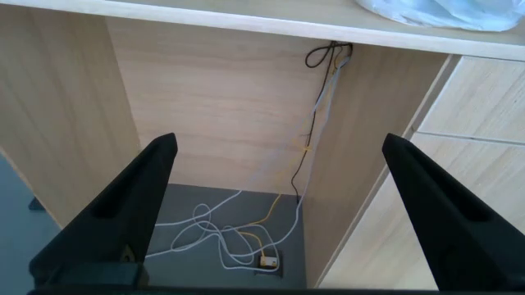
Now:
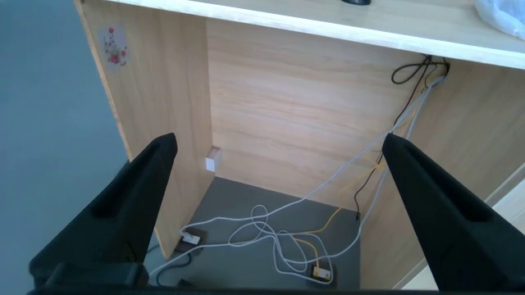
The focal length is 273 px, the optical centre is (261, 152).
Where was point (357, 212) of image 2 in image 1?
[296, 196]
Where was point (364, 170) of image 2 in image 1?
[297, 155]
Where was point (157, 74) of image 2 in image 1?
[39, 80]
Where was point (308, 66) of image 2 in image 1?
[222, 58]
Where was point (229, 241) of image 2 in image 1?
[171, 247]
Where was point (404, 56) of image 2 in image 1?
[312, 41]
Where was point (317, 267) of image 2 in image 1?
[263, 256]
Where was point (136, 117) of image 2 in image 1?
[16, 129]
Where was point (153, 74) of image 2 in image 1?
[34, 80]
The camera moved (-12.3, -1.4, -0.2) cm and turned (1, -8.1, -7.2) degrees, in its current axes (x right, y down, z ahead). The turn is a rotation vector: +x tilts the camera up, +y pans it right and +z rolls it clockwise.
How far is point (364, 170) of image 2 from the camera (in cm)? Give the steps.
Same point in image 1: (297, 155)
Lens distortion: small
Corrected for the turn = (297, 155) rotated by (-1, 8.1, 7.2) degrees = (336, 167)
Disparity in x = 336 - 364 = -28 px
Pixels from centre = 336 - 261 = 75 px
Depth = (focal length · move right - pixels from centre · move ahead) / disparity = (273 · (-12.3) - 75 · (-0.2)) / (-28) = (-3357.9 - (-15)) / (-28) = -3342.9 / (-28) = 119.4 cm
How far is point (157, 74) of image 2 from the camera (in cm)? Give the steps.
Same point in image 1: (39, 80)
Lens distortion: small
Corrected for the turn = (39, 80) rotated by (-1, 8.1, 7.2) degrees = (107, 69)
Disparity in x = 107 - 157 = -50 px
Pixels from centre = 107 - 261 = -154 px
Depth = (focal length · move right - pixels from centre · move ahead) / disparity = (273 · (-12.3) - (-154) · (-0.2)) / (-50) = (-3357.9 - 30.8) / (-50) = -3388.7 / (-50) = 67.8 cm
